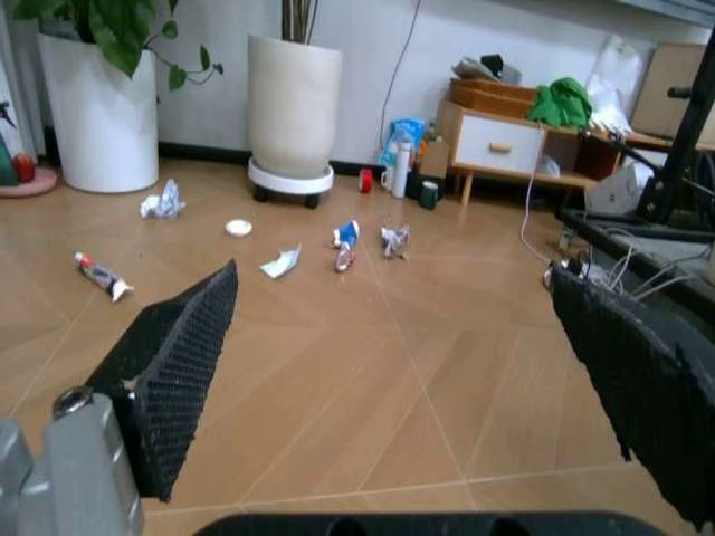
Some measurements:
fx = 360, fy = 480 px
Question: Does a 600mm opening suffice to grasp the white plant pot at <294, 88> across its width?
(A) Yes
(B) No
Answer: (A) Yes

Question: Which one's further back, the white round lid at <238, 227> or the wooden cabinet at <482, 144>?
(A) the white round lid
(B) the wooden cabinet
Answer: (B) the wooden cabinet

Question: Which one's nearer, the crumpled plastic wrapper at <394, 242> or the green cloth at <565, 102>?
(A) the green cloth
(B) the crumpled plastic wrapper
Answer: (B) the crumpled plastic wrapper

